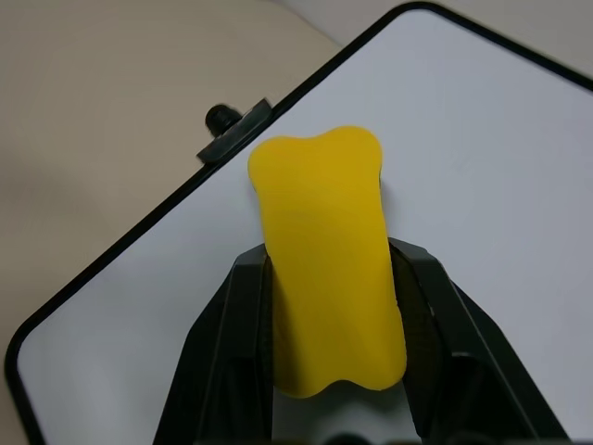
**Question:** Which one is more distant from the lens: the spot at pixel column 26, row 356 or the eraser located at column 324, row 279?
A) the eraser located at column 324, row 279
B) the spot at pixel column 26, row 356
**Answer:** B) the spot at pixel column 26, row 356

**Question:** Which one is more distant from the lens: the spot at pixel column 429, row 236 or the spot at pixel column 440, row 304?
A) the spot at pixel column 429, row 236
B) the spot at pixel column 440, row 304
**Answer:** A) the spot at pixel column 429, row 236

**Question:** Which one is more distant from the lens: the spot at pixel column 455, row 323 or the spot at pixel column 400, row 407?
A) the spot at pixel column 455, row 323
B) the spot at pixel column 400, row 407
**Answer:** B) the spot at pixel column 400, row 407

**Question:** Which one is more distant from the lens: the spot at pixel column 30, row 369 or the spot at pixel column 212, row 300?
A) the spot at pixel column 30, row 369
B) the spot at pixel column 212, row 300
**Answer:** A) the spot at pixel column 30, row 369

**Question:** how far is the spot at pixel column 212, row 300 from the spot at pixel column 455, row 323 in real life
A) 1 inch
B) 4 inches
C) 2 inches
**Answer:** C) 2 inches

**Question:** What's the 3D distance the spot at pixel column 26, row 356 to the eraser located at column 324, row 279? No need to be exact.
**Answer:** 4 inches

**Question:** The spot at pixel column 400, row 407 and the spot at pixel column 429, row 236: distance? No need to be exact.
**Answer:** 2 inches

